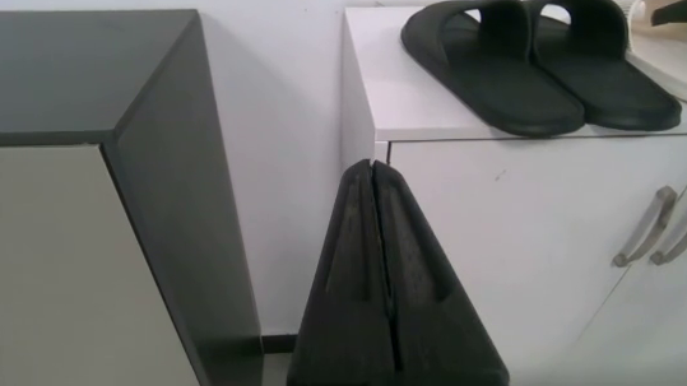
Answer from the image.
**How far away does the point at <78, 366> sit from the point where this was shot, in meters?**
0.479 m.

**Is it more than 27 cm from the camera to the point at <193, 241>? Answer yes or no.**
Yes.

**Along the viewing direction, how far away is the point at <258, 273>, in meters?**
0.906 m.

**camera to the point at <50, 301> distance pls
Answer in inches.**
15.6 in.

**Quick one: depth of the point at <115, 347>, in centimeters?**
45.6 cm.

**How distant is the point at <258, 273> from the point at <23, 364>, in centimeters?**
47.5 cm.

